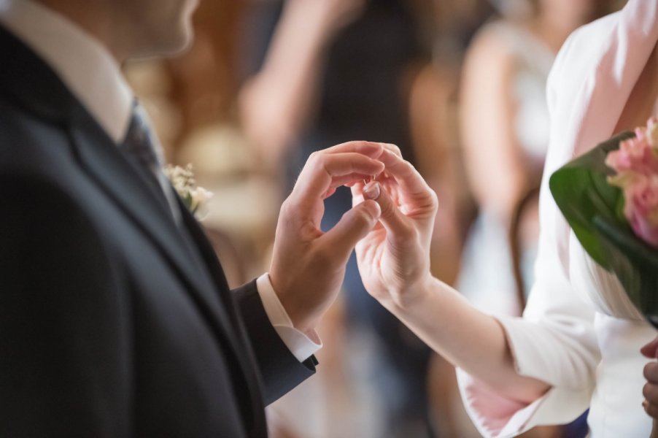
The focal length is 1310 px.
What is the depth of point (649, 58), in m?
1.364
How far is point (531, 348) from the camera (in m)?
1.441
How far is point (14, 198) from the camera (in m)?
0.939
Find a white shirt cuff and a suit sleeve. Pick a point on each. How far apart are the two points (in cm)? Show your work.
White shirt cuff: at (284, 323), depth ≈ 129.0 cm
Suit sleeve: at (271, 347), depth ≈ 128.3 cm
Gap in the image plane ≈ 2.7 cm
Depth gap = 129.0 - 128.3 = 0.7 cm
Straight-line distance = √(gap in the image plane² + depth gap²) = √(2.7² + 0.7²) = 2.8 cm
